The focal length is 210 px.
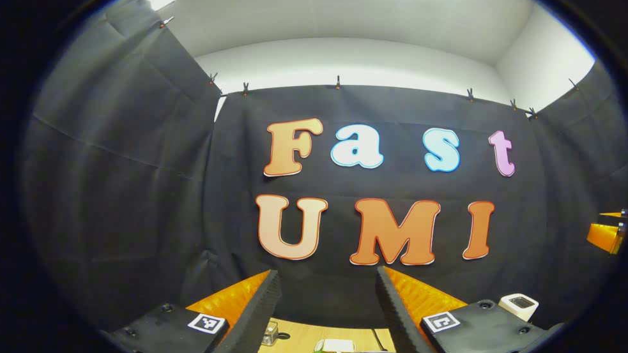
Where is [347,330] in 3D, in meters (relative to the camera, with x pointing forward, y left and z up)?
(0.536, -0.113, -0.639)

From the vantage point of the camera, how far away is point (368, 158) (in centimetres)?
80.0

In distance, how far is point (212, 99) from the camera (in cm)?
97.9

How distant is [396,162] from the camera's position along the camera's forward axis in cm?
77.4

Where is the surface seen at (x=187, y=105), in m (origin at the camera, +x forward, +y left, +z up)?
(0.776, 0.599, 0.376)

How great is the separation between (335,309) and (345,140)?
83.2 cm

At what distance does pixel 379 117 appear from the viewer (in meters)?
0.846

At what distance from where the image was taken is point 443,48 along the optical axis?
172.2 cm

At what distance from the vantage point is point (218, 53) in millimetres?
2029

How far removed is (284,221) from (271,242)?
0.388 feet

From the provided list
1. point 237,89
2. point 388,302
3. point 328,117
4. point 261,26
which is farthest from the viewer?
point 261,26

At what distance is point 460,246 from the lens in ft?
2.093

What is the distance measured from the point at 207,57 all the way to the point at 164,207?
102.87 inches

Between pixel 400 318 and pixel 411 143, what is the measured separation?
83.4 centimetres

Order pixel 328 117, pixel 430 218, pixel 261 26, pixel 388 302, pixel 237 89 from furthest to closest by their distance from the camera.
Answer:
pixel 261 26
pixel 237 89
pixel 328 117
pixel 430 218
pixel 388 302

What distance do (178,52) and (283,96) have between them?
646 millimetres

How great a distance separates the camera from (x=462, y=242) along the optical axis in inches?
25.19

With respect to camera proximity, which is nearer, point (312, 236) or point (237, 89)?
point (312, 236)

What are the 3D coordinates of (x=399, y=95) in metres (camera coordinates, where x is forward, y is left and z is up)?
(0.869, -0.416, 0.454)

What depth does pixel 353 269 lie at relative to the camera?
0.719 metres

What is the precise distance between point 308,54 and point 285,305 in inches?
93.44

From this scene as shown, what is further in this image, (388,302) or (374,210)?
(374,210)

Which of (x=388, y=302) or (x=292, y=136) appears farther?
(x=292, y=136)
